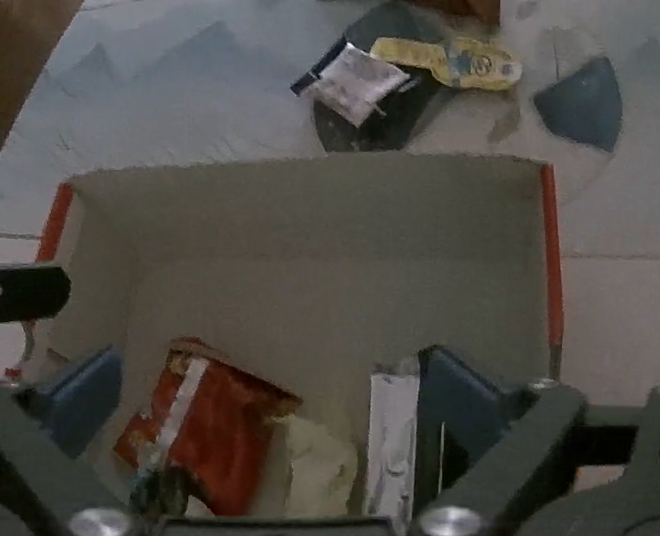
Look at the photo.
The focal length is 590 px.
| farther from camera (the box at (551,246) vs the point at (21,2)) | The point at (21,2). |
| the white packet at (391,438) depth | 317mm. |
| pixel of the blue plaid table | Not in this picture. |
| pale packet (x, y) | (319,458) |
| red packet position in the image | (211,426) |
